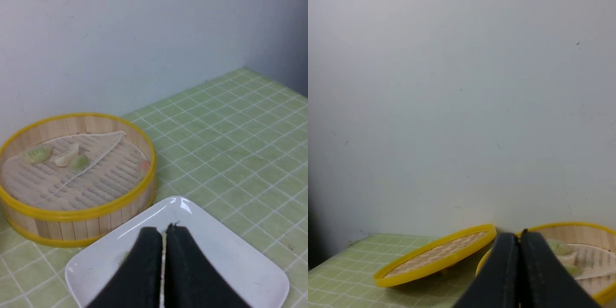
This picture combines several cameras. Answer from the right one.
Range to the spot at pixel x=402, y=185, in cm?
102.4 centimetres.
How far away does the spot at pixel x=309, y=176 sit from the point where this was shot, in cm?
125.9 centimetres.
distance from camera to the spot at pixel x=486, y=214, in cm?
88.7 centimetres.
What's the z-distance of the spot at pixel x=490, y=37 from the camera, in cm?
73.3 centimetres.
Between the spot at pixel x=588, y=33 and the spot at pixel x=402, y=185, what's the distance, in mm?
606 millimetres.
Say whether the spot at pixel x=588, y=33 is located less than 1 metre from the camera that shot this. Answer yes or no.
Yes.
